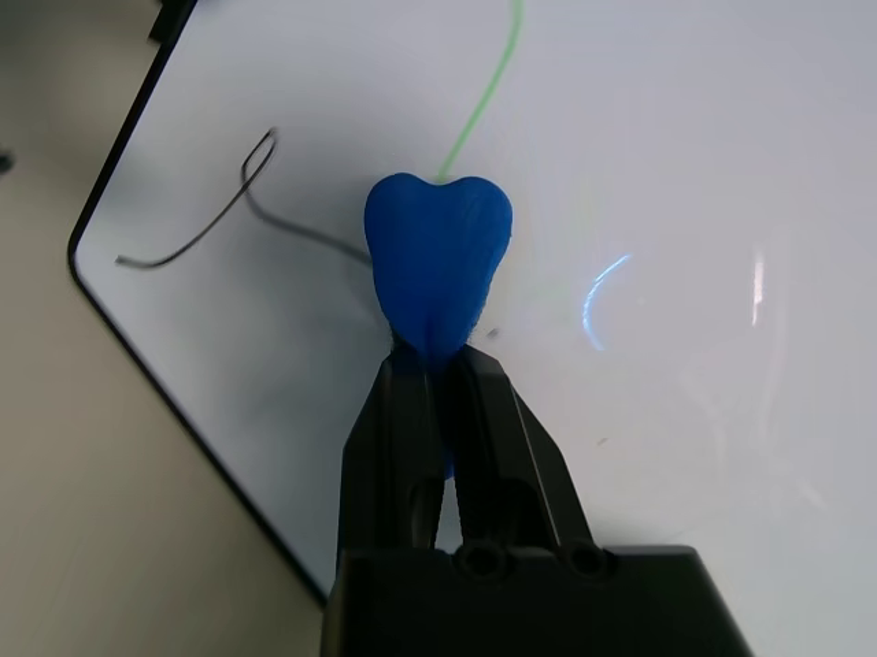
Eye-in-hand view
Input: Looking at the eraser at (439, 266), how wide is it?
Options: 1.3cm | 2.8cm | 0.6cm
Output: 2.8cm
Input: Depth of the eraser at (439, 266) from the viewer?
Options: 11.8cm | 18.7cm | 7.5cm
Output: 11.8cm
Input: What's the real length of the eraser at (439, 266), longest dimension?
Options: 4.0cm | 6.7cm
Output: 4.0cm
